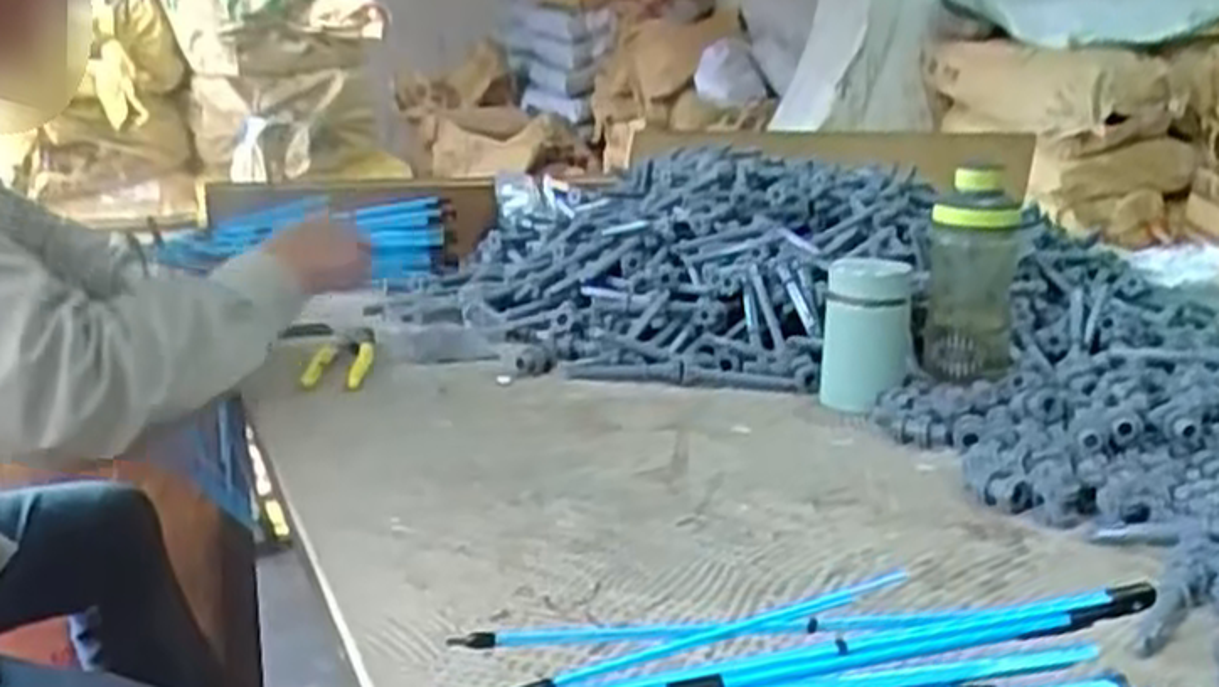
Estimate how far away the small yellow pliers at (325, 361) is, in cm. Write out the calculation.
Edges: (305, 365), (373, 365)
True size across the view ≈ 5.7 cm
Size in pixels = 373 − 305 = 68 px
Focal length ≈ 1230 px
Distance from the camera = focal length × true size ÷ size in pixels = 1230 × 5.7 ÷ 68 = 103.1 cm
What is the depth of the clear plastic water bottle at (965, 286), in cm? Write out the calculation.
Edges: (980, 164), (965, 382)
True size across the view ≈ 18.1 cm
Size in pixels = √((980 − 965)² + (382 − 164)²) = 219 px
Distance from the camera = focal length × true size ÷ size in pixels = 1230 × 18.1 ÷ 219 = 101.7 cm
